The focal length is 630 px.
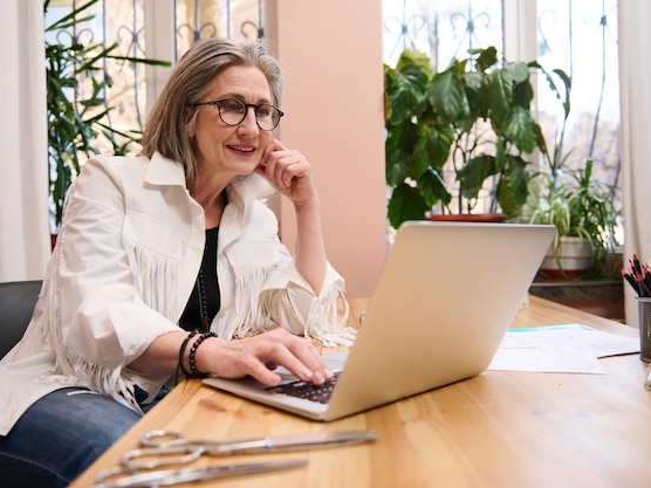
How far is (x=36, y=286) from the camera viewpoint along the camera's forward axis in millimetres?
1363

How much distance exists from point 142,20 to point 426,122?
142 cm

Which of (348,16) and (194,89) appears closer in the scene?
(194,89)

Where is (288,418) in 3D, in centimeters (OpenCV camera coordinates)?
(-4, 18, 66)

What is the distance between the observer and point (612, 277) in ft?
9.19

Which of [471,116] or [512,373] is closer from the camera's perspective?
[512,373]

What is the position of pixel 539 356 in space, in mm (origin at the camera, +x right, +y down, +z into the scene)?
(334, 176, 998)

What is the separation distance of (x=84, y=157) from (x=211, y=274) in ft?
6.02

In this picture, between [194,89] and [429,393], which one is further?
[194,89]

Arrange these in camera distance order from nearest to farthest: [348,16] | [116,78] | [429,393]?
[429,393] < [348,16] < [116,78]

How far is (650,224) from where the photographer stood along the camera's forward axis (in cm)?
256

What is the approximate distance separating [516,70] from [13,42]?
1.93 m

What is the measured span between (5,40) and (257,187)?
1.25 metres

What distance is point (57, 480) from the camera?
0.84 m

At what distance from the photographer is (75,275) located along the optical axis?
1.02 metres

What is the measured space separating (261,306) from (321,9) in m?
1.45

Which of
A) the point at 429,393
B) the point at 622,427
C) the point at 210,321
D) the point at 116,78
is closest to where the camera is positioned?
the point at 622,427

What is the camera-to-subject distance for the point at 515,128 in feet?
8.66

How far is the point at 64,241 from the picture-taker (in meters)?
1.11

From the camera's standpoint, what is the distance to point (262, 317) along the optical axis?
137 centimetres

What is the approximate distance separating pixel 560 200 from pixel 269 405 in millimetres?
2373

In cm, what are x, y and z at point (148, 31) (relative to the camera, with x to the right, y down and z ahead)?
(-83, -100, 294)

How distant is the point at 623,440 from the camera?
1.97ft
